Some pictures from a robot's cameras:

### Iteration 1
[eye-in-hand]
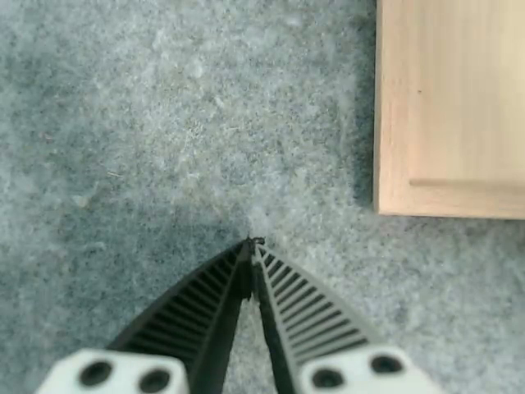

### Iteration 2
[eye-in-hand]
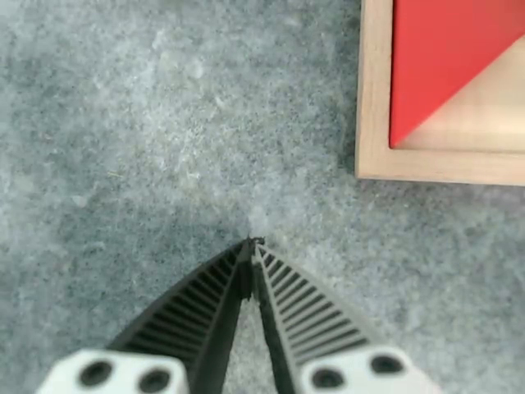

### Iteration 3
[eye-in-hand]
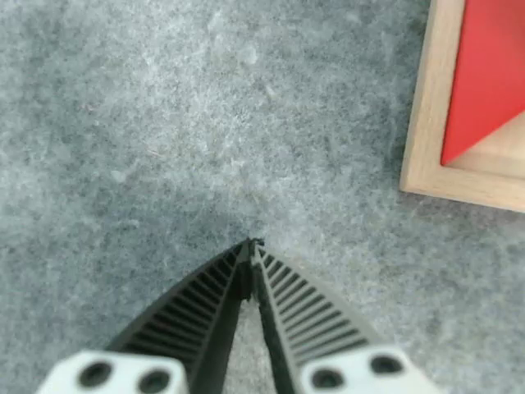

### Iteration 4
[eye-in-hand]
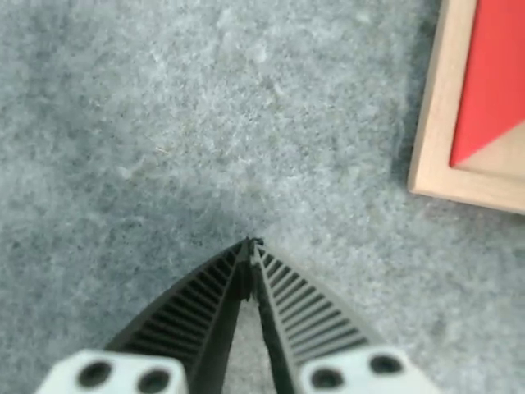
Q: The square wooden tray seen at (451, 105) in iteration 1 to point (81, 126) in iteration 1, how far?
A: They're about 0.139 m apart.
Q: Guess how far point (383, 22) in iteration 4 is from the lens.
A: Roughly 0.138 m.
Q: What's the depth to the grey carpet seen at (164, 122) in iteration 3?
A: Approximately 0.142 m.
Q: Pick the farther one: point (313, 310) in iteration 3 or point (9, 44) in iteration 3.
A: Point (9, 44) in iteration 3.
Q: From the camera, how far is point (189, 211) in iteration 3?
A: Point (189, 211) in iteration 3 sits about 0.139 m away.
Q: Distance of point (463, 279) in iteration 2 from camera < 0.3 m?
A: Yes.
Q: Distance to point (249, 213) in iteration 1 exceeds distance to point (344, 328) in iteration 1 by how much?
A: Something like 0.055 m.
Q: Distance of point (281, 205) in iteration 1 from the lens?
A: Close to 0.137 m.
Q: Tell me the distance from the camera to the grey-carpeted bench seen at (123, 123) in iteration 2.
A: 0.145 m, roughly.
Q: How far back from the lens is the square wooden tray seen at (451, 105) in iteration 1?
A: 0.132 m, roughly.
